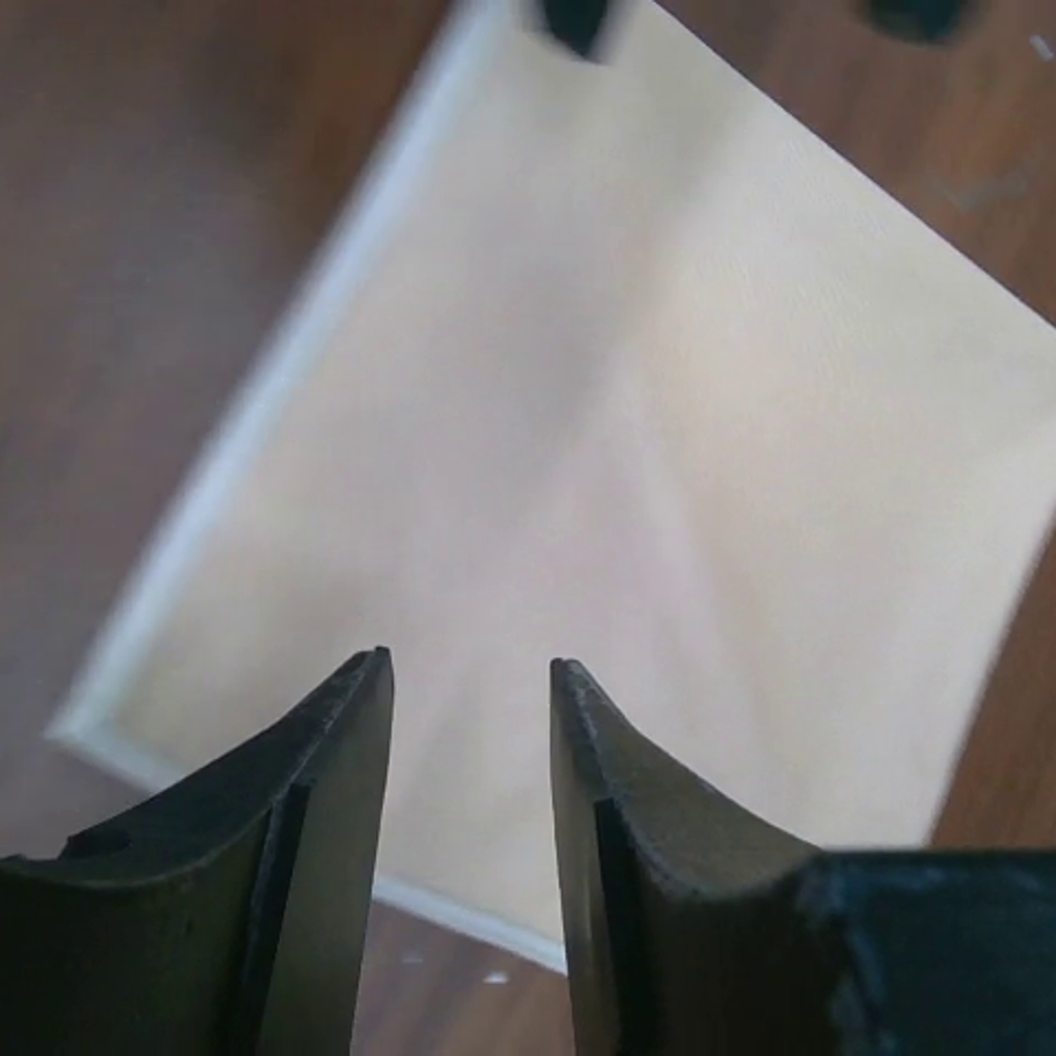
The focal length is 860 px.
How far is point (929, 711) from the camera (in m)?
0.281
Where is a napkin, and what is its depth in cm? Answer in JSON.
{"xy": [678, 507], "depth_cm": 25.3}
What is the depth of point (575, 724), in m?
0.109
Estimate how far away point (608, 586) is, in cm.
24.7
